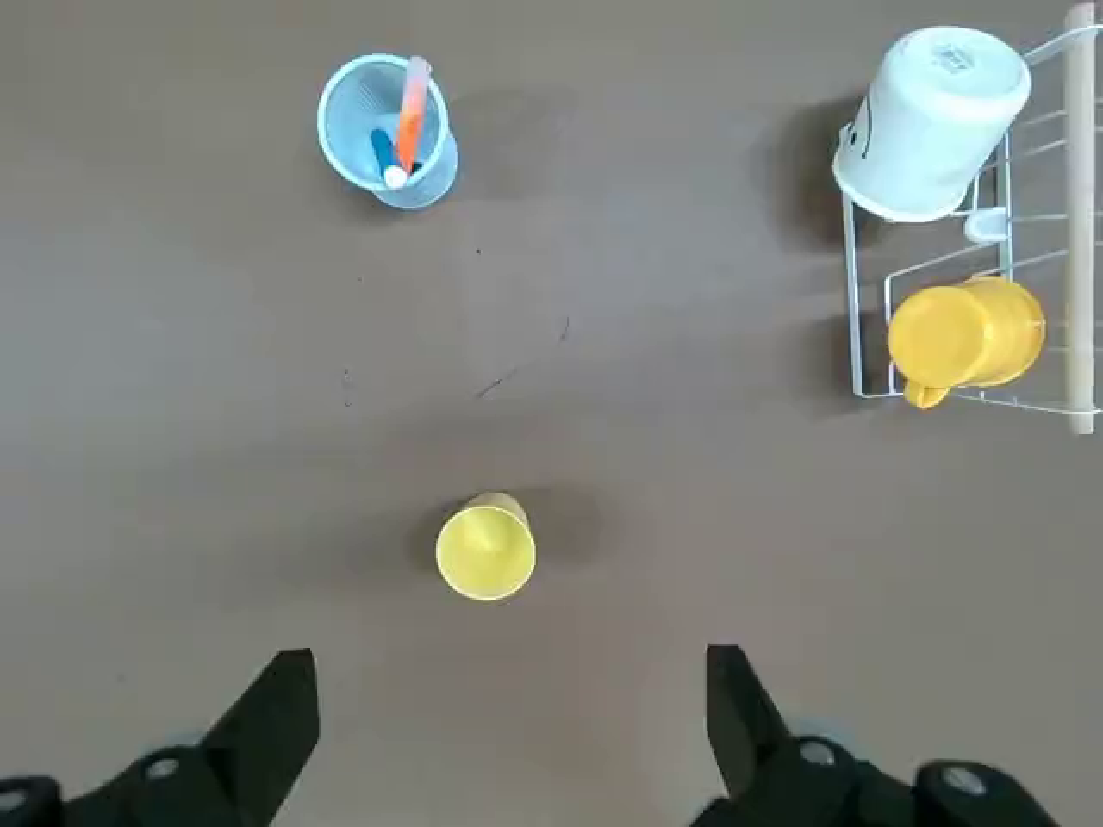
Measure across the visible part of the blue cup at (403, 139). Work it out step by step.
True span ≈ 11.5 cm
Edge pixels: (328, 84), (454, 177)
Span in the image = sqrt((454 - 328)^2 + (177 - 84)^2) = 157 px
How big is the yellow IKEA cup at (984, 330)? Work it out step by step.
True span ≈ 9.7 cm
Edge pixels: (894, 359), (1041, 312)
Span in the image = sqrt((1041 - 894)^2 + (359 - 312)^2) = 154 px
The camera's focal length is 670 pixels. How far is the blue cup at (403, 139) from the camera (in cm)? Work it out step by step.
Depth = focal length * true span / span in the image = 670 * 11.5 / 157 = 49.1 cm
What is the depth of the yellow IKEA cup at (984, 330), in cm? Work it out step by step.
Depth = focal length * true span / span in the image = 670 * 9.7 / 154 = 42.2 cm
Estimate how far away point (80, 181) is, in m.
0.553
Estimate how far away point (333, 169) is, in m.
0.551
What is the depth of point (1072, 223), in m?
0.395
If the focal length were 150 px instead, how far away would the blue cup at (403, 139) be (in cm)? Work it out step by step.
Depth = focal length * true span / span in the image = 150 * 11.5 / 157 = 11.0 cm
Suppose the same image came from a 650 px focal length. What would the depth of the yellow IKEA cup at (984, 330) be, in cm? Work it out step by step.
Depth = focal length * true span / span in the image = 650 * 9.7 / 154 = 40.9 cm
